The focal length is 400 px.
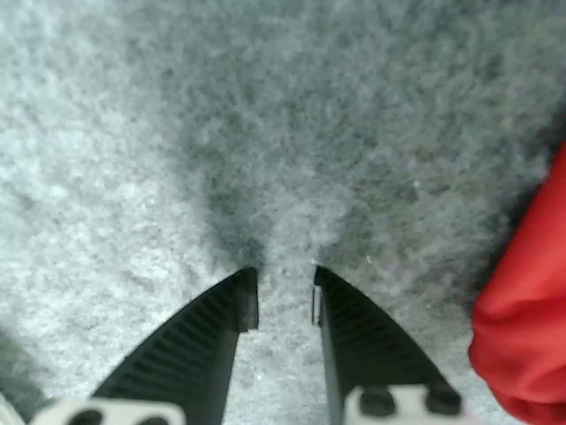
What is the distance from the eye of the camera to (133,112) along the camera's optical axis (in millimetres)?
83

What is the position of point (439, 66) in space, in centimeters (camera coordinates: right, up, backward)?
(3.1, 2.9, -8.0)

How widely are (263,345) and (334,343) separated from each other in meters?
0.060

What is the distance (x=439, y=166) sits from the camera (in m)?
0.096

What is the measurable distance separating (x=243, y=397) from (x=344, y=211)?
11.1 cm

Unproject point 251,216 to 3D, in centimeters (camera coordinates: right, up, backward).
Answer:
(-0.8, -0.1, -10.3)

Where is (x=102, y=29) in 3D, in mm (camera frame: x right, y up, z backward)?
(-32, 33, -72)

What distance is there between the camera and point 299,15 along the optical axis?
0.236 feet

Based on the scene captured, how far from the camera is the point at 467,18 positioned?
0.074 m

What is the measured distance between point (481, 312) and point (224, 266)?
7.6 cm

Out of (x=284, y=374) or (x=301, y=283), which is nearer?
(x=301, y=283)

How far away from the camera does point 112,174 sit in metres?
0.093

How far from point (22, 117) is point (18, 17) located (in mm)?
21

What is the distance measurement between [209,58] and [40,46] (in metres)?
0.031

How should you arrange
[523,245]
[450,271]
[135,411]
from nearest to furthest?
[135,411] < [523,245] < [450,271]

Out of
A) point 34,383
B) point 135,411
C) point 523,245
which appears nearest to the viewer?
point 135,411

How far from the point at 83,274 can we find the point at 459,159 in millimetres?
106

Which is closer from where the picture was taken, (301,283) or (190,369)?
(190,369)

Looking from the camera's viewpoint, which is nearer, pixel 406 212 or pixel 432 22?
pixel 432 22

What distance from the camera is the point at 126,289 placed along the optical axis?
0.121 m

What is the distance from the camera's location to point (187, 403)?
0.261ft

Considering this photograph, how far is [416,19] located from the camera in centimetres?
7.3

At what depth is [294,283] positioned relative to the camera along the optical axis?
123 millimetres
